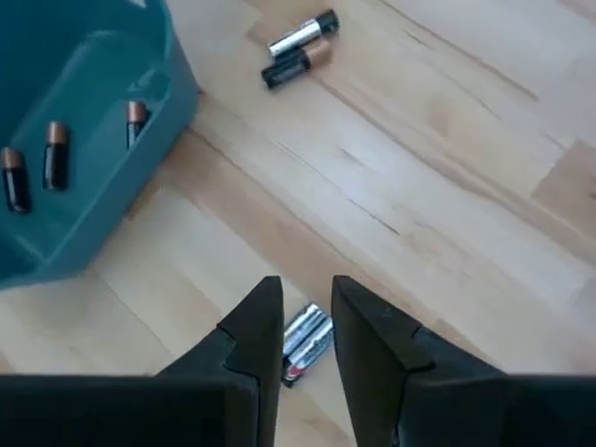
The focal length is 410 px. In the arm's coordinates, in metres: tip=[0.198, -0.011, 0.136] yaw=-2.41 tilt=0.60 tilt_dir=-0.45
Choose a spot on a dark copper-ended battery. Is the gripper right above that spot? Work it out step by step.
Dark copper-ended battery: pixel (138, 109)
Where the gripper would land: (343, 301)
Error right in the picture ≈ -0.136 m
Error up in the picture ≈ 0.131 m
Picture right, in the arm's axes = (cos(yaw), sin(yaw)) = (cos(-2.41), sin(-2.41)) = (-0.744, -0.668)
Picture up, in the arm's axes = (-sin(yaw), cos(yaw)) = (0.668, -0.744)
Move = error right × picture right + error up × picture up = -0.136 × (-0.744, -0.668) + 0.131 × (0.668, -0.744) = (0.189, -0.007) m
New position = tip + move = (0.198, -0.011) + (0.189, -0.007) = (0.387, -0.018) m
Distance to move = √(0.189² + (-0.007)²) = 0.189 m
Lined up (within 0.02 m)? 0.189 ≥ 0.02, so no
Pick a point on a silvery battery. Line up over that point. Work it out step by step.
Silvery battery: pixel (317, 343)
Where the gripper would land: (343, 301)
Error right in the picture ≈ -0.016 m
Error up in the picture ≈ -0.025 m
Picture right, in the arm's axes = (cos(yaw), sin(yaw)) = (cos(-2.41), sin(-2.41)) = (-0.744, -0.668)
Picture up, in the arm's axes = (-sin(yaw), cos(yaw)) = (0.668, -0.744)
Move = error right × picture right + error up × picture up = -0.016 × (-0.744, -0.668) + (-0.025) × (0.668, -0.744) = (-0.005, 0.029) m
New position = tip + move = (0.198, -0.011) + (-0.005, 0.029) = (0.193, 0.018) m
Distance to move = √((-0.005)² + 0.029²) = 0.029 m
Lined up already (within 0.02 m)? 0.029 ≥ 0.02, so no
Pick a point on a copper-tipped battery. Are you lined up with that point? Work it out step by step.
Copper-tipped battery: pixel (14, 169)
Where the gripper would land: (343, 301)
Error right in the picture ≈ -0.237 m
Error up in the picture ≈ 0.095 m
Picture right, in the arm's axes = (cos(yaw), sin(yaw)) = (cos(-2.41), sin(-2.41)) = (-0.744, -0.668)
Picture up, in the arm's axes = (-sin(yaw), cos(yaw)) = (0.668, -0.744)
Move = error right × picture right + error up × picture up = -0.237 × (-0.744, -0.668) + 0.095 × (0.668, -0.744) = (0.240, 0.088) m
New position = tip + move = (0.198, -0.011) + (0.240, 0.088) = (0.438, 0.077) m
Distance to move = √(0.240² + 0.088²) = 0.256 m
Lined up (within 0.02 m)? 0.256 ≥ 0.02, so no
